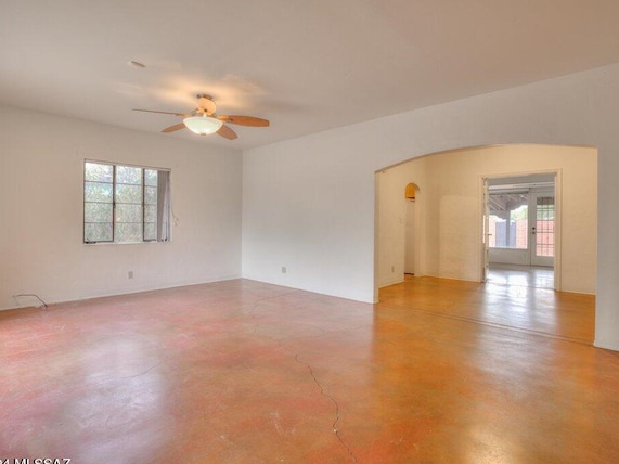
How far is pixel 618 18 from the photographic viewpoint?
8.08ft

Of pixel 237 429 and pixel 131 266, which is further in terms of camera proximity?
pixel 131 266

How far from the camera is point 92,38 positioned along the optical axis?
9.19 feet

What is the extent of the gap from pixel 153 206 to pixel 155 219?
0.25m

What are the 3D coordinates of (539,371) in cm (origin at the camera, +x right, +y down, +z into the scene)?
(200, 121, 282)

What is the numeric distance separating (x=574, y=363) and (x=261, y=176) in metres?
5.79

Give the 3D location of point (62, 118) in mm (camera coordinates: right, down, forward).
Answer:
(-3838, -1763, 5017)

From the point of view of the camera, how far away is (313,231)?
594cm

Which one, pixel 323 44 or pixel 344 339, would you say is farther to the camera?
pixel 344 339

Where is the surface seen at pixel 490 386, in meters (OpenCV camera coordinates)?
(1.43, 1.22, 2.56)

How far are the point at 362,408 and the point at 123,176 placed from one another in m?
5.52

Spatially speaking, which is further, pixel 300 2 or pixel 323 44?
pixel 323 44

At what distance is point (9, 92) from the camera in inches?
160

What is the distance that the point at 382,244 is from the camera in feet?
21.4

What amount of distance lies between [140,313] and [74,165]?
105 inches

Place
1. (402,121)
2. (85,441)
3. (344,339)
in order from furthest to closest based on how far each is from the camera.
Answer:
(402,121) → (344,339) → (85,441)

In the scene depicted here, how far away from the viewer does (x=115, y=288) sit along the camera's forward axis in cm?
564

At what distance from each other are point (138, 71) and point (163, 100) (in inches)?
33.4

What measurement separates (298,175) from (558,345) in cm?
458

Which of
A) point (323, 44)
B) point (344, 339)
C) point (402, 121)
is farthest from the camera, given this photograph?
point (402, 121)

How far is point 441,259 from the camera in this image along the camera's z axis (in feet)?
25.2

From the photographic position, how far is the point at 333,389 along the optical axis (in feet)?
8.16

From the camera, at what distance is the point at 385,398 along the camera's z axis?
236 centimetres
